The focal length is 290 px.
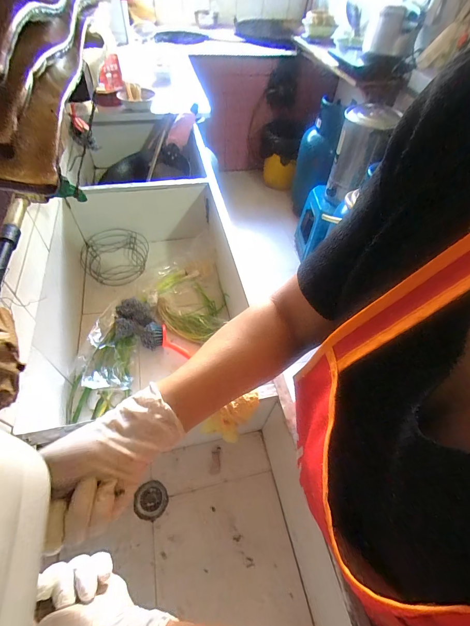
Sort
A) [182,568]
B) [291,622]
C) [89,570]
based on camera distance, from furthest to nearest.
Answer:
[182,568] > [291,622] > [89,570]

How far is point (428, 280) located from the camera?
0.570ft

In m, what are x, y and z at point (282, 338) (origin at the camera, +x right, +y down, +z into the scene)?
(0.051, 0.027, 0.315)

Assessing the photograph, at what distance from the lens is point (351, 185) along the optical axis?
1.542 metres

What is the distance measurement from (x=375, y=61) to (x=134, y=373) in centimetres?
182.5

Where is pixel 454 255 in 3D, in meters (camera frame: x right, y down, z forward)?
(0.123, -0.032, 0.165)

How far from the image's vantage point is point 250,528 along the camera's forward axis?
1.800ft

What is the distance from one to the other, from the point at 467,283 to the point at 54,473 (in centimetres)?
29.5

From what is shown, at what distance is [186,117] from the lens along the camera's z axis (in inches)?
43.97

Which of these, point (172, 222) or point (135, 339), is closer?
point (135, 339)

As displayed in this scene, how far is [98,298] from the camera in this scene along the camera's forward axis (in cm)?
89.2

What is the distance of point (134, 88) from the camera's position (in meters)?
1.182

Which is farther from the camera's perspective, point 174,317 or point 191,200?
point 191,200

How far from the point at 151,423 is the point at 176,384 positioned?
0.040 metres

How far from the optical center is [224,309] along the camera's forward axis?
85.5 centimetres

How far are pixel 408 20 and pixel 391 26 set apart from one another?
0.252 feet

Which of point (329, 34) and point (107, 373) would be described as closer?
point (107, 373)

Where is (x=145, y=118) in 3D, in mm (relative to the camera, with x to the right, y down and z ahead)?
(-364, -792, 1197)

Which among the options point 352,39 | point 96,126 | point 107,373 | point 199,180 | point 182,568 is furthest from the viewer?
point 352,39

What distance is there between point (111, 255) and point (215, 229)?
35.9cm

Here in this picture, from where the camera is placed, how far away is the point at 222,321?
0.801 m

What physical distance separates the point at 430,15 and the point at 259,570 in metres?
2.072

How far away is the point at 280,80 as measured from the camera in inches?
77.72
